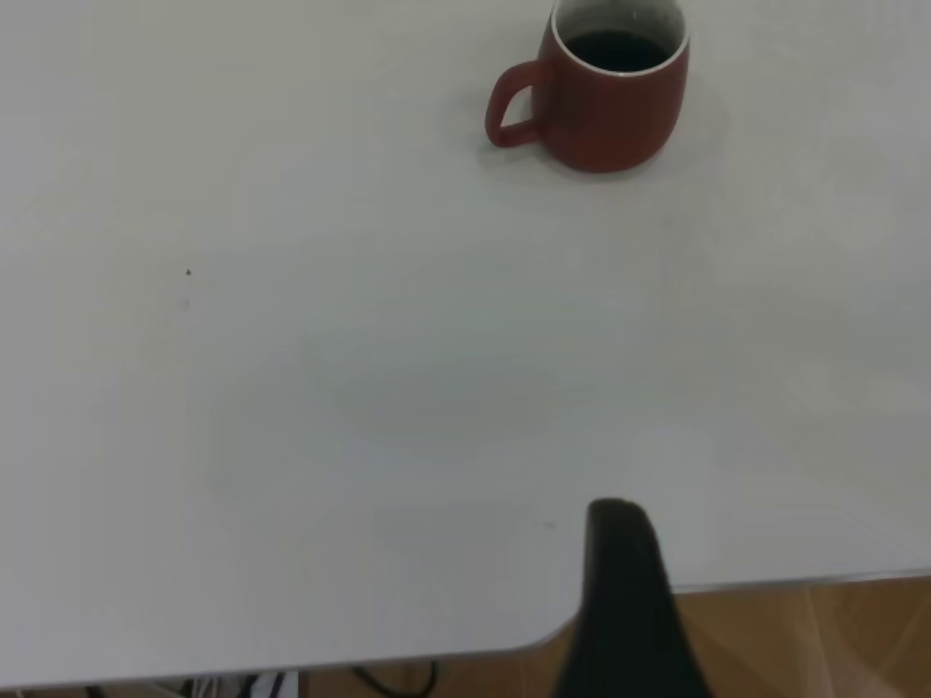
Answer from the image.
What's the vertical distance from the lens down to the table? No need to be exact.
48 centimetres
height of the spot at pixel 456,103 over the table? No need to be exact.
0 centimetres
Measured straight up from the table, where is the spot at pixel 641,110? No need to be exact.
6 centimetres
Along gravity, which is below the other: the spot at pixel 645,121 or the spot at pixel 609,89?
the spot at pixel 645,121
